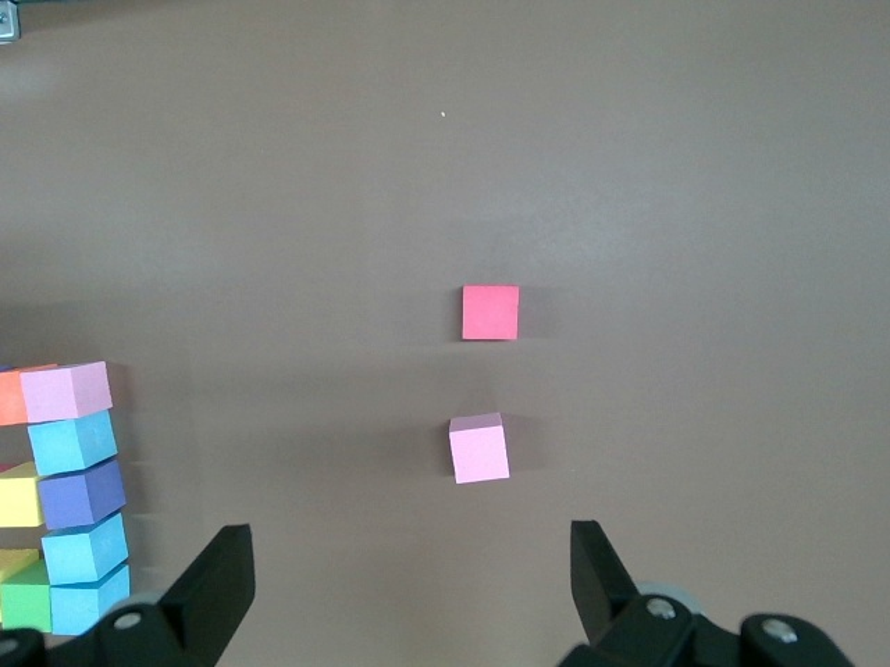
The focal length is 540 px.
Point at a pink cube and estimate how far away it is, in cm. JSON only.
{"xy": [477, 438], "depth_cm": 59.8}
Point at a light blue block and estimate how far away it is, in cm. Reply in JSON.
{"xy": [81, 555], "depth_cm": 63.6}
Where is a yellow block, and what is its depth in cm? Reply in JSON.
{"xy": [20, 500], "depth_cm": 63.6}
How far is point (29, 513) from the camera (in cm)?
63.6
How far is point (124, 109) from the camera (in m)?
0.65
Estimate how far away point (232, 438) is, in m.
0.68
